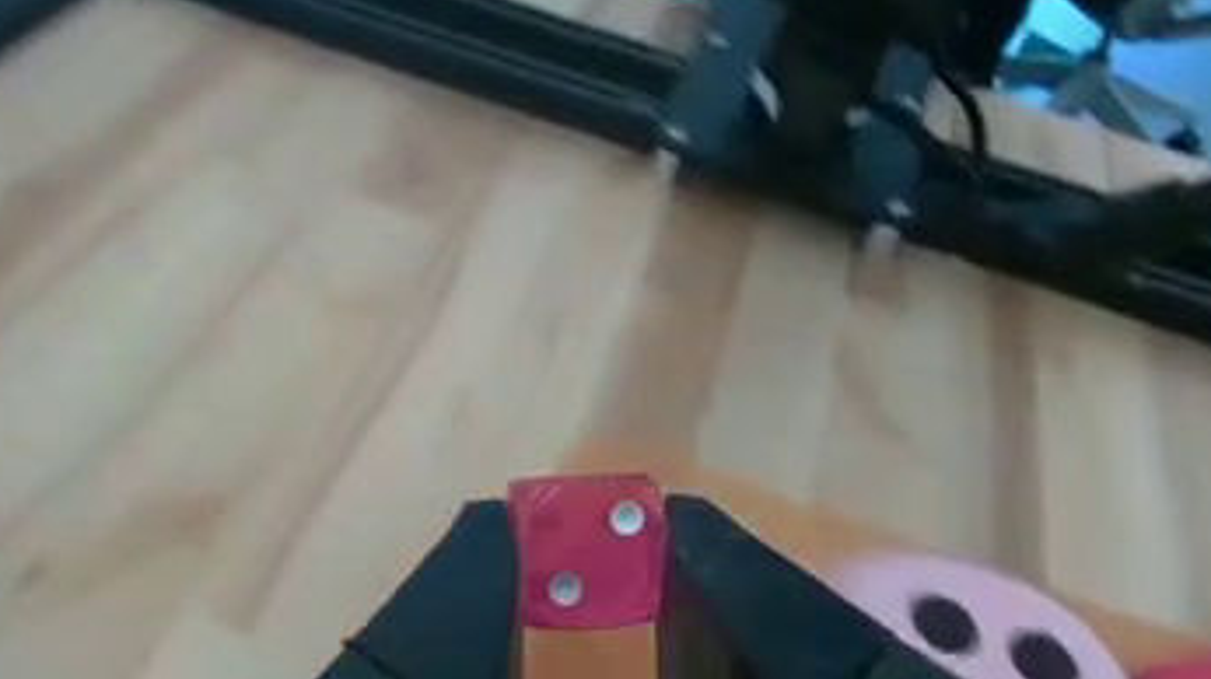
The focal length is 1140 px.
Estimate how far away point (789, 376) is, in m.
0.462
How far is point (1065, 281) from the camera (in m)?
0.535
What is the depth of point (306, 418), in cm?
40.0
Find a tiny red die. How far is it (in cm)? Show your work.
Location: (586, 519)
Opposite edges: (586, 479), (593, 629)
Size in the image = sqrt((593 - 586)^2 + (629 - 479)^2) = 150 px
Physical size ≈ 1.4 cm
Distance = focal length * physical size / size in the image = 1140 * 1.4 / 150 = 10.6 cm
